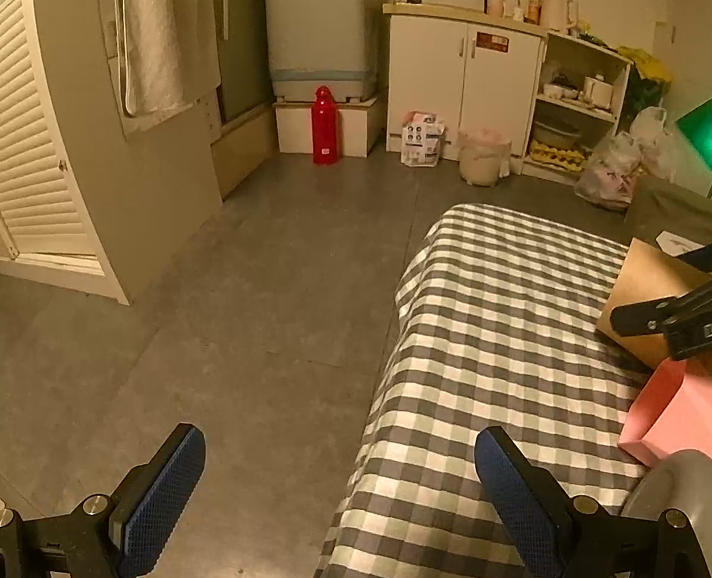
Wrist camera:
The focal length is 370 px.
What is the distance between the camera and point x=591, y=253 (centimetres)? 30.9 cm
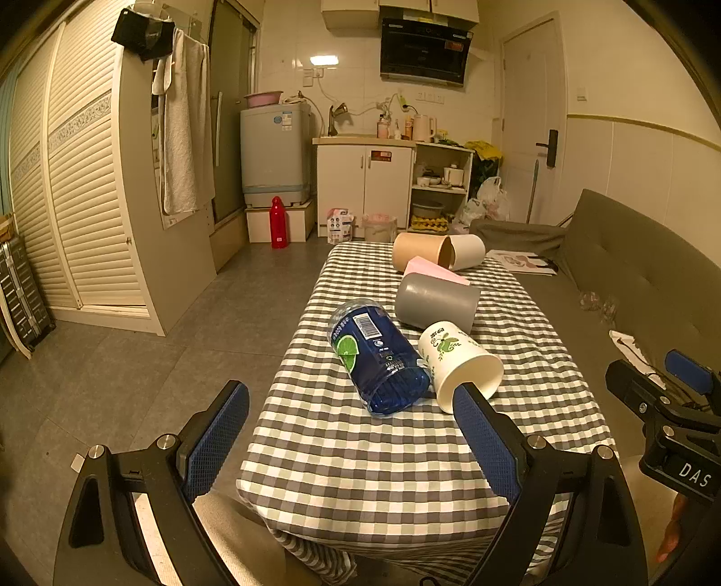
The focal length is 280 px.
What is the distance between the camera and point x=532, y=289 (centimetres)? 90.1 cm
